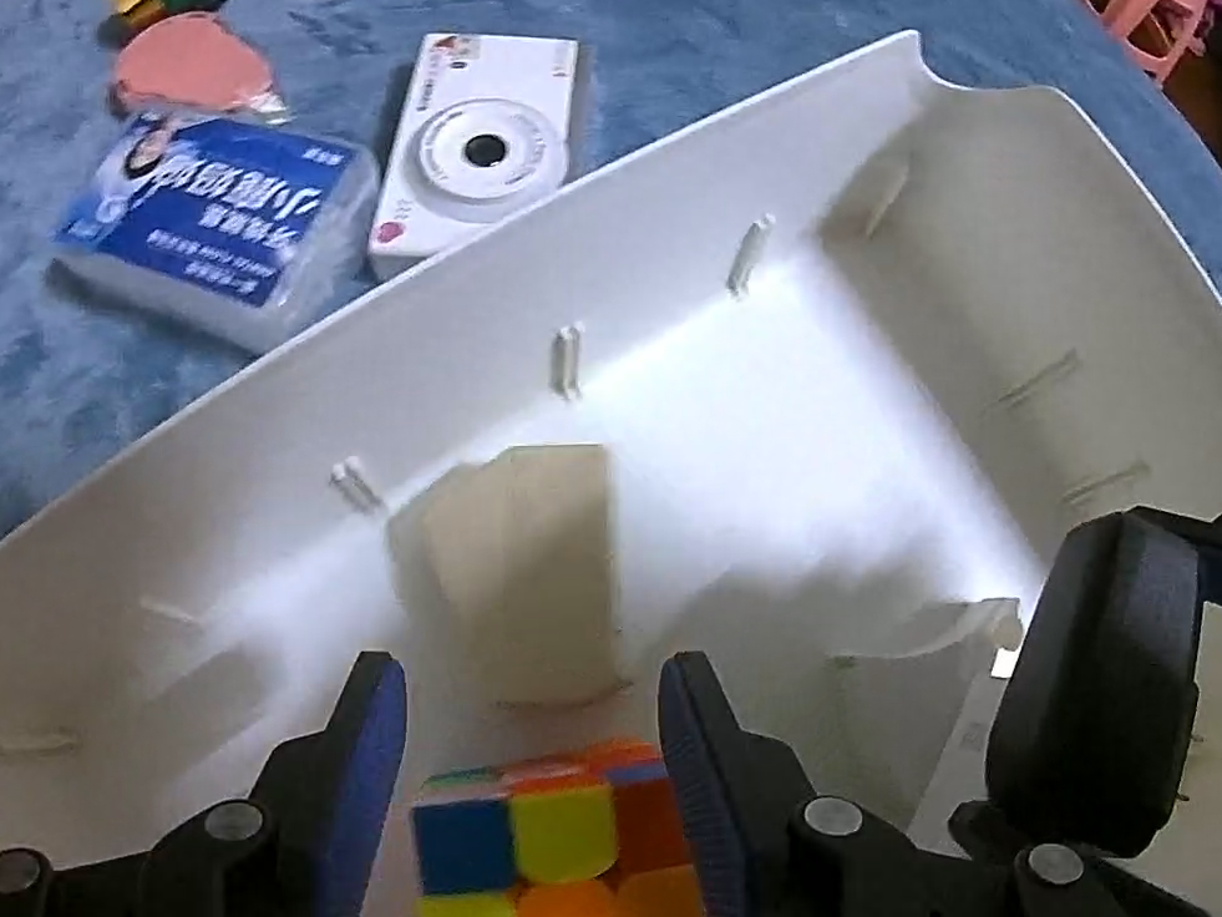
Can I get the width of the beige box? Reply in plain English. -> About 0.039 m.
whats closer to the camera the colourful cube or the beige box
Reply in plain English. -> Going with the colourful cube.
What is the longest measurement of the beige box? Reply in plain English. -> Approximately 0.058 m.
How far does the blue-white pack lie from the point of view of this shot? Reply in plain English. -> The blue-white pack sits about 0.183 m away.
